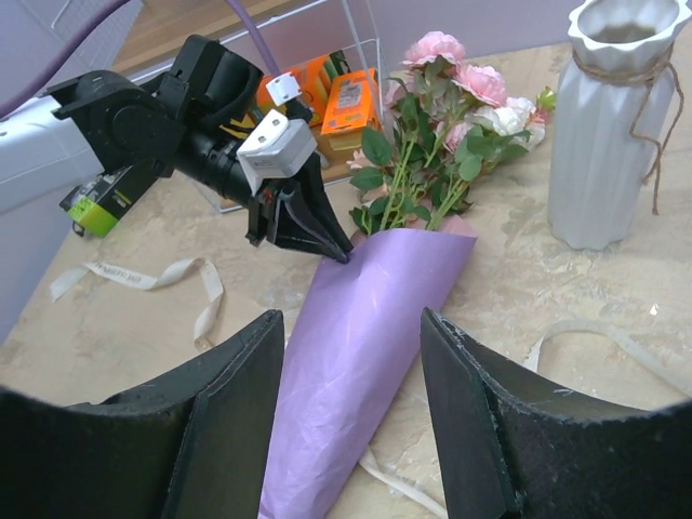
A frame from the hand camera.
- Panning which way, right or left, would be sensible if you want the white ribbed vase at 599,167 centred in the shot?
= right
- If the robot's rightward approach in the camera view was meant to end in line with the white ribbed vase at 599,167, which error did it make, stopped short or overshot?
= stopped short
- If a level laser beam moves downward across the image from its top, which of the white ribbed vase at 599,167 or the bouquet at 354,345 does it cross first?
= the white ribbed vase
